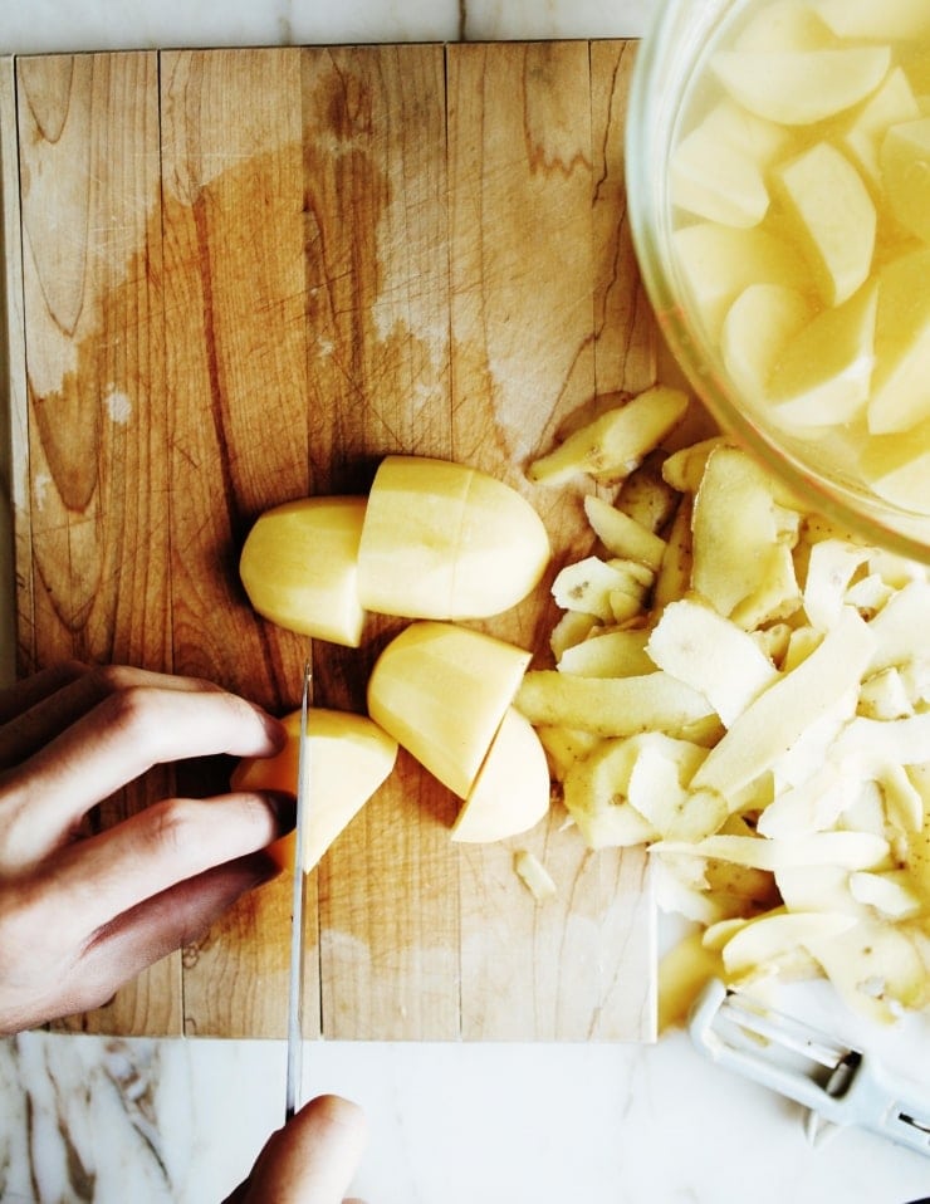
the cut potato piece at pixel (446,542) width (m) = 0.042
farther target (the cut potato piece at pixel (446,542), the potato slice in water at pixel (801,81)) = cut potato piece
